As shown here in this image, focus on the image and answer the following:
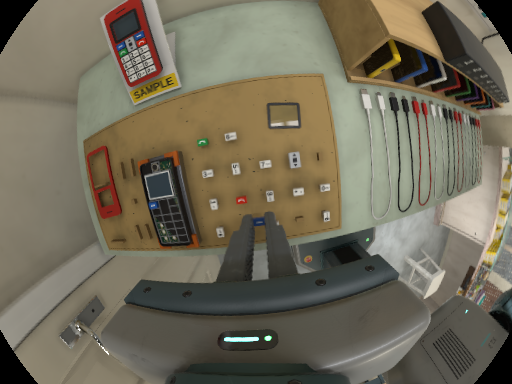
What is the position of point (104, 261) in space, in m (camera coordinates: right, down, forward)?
(-0.358, 0.164, 0.280)

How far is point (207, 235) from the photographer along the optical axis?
25.5 centimetres

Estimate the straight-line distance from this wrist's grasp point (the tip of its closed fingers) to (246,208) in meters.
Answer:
0.045

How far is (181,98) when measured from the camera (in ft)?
0.698

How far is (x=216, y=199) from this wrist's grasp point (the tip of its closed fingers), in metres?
0.068

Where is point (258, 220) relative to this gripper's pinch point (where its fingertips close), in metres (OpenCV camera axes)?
(-0.001, -0.003, -0.005)

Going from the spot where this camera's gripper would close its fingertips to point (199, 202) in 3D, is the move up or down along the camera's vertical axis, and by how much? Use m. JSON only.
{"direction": "up", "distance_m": 0.021}

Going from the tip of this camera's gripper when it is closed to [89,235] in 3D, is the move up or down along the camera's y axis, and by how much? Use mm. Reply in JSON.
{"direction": "down", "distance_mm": 91}

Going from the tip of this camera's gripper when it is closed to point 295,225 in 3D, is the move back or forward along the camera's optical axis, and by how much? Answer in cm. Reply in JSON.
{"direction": "forward", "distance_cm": 4.4}

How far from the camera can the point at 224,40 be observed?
19.5cm

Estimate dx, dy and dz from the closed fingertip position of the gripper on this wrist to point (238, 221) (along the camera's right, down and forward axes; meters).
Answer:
(-0.029, 0.007, 0.044)

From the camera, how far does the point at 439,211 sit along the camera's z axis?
1075 millimetres

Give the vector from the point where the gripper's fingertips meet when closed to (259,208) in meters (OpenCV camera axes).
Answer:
(0.001, -0.013, 0.040)

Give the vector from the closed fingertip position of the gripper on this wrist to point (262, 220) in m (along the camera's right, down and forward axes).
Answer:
(0.003, -0.003, -0.005)

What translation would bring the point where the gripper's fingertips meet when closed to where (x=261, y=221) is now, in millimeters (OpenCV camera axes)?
(2, -2, -5)

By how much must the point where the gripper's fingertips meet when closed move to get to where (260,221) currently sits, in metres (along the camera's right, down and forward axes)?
(0.001, -0.002, -0.005)

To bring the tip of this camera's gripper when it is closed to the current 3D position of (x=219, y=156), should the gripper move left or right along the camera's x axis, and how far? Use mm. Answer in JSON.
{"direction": "left", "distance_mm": 54}
